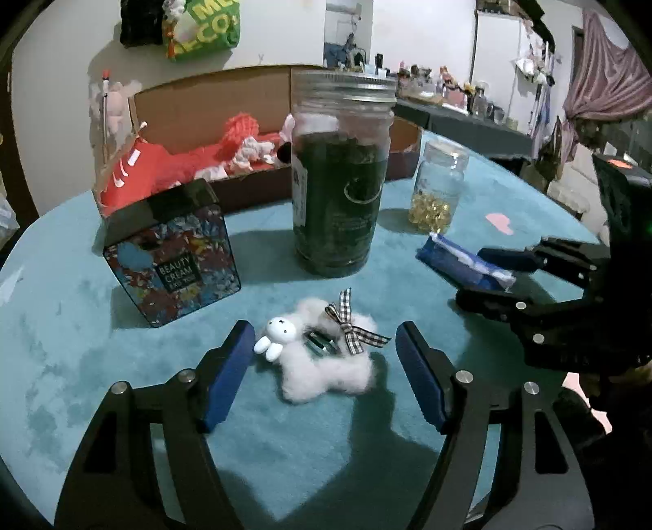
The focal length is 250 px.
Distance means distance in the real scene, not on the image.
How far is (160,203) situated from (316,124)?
0.092 meters

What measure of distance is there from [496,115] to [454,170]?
169.0 cm

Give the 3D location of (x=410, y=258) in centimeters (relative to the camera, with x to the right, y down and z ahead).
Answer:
(6.8, -0.1, 18.9)

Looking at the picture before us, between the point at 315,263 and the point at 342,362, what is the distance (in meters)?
0.072

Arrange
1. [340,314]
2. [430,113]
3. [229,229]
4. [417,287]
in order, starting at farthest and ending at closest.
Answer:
[430,113], [229,229], [417,287], [340,314]

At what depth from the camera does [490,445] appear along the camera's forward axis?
8.3 cm

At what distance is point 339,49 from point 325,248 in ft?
14.269

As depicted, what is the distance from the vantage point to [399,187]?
0.286 meters

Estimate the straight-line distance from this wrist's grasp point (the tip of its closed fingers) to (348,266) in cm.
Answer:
5.1

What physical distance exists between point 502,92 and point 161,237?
2.170m

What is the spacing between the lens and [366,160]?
12.2 cm

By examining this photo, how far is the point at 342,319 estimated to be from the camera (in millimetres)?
132

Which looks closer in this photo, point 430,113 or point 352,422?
point 352,422

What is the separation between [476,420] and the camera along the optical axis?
4.9 cm

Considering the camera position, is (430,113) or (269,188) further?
(430,113)

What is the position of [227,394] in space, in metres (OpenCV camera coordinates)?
(-0.034, 0.048, 0.076)

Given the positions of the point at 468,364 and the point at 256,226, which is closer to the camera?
the point at 468,364

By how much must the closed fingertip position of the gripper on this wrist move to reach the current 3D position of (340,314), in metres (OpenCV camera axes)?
(0.009, -0.005, 0.005)

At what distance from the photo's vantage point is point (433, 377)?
7.2cm

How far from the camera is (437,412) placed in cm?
6.1

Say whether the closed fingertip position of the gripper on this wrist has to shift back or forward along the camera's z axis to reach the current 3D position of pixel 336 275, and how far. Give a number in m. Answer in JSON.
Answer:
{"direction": "forward", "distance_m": 0.040}

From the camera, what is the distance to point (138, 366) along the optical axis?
0.108 meters

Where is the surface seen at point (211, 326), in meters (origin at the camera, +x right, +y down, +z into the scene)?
(-0.067, 0.040, 0.136)

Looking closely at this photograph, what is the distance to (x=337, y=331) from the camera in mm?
129

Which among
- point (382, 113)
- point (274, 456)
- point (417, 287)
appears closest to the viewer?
point (274, 456)

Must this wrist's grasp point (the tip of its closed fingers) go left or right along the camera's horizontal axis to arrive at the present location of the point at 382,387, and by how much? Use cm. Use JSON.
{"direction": "right", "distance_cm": 3.0}

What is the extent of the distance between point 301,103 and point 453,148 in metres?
0.148
